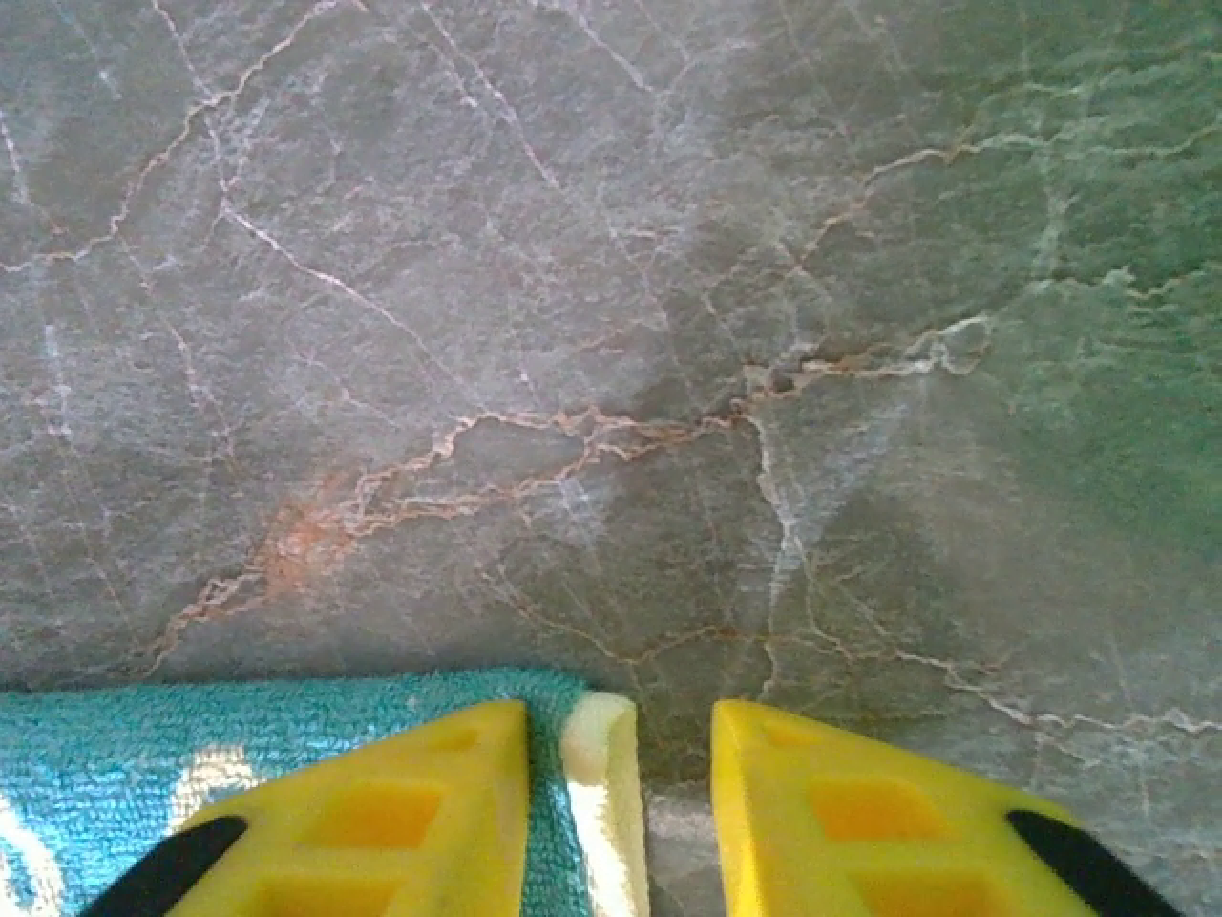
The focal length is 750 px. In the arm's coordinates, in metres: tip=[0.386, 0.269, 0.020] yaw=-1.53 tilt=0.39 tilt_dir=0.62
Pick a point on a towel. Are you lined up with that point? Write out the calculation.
Towel: pixel (104, 768)
Spot straight below the gripper: (621, 733)
Offset right in the image ≈ -0.071 m
Offset up in the image ≈ -0.009 m
Image right, in the arm's axes = (cos(yaw), sin(yaw)) = (cos(-1.53), sin(-1.53)) = (0.041, -0.999)
Image up, in the arm's axes = (-sin(yaw), cos(yaw)) = (0.999, 0.041)
Move = offset right × image right + offset up × image up = -0.071 × (0.041, -0.999) + (-0.009) × (0.999, 0.041) = (-0.012, 0.071) m
Goal = tip + move = (0.386, 0.269) + (-0.012, 0.071) = (0.374, 0.340) m
Length of the move = √((-0.012)² + 0.071²) = 0.072 m
Lined up (within 0.02 m)? 0.072 ≥ 0.02, so no
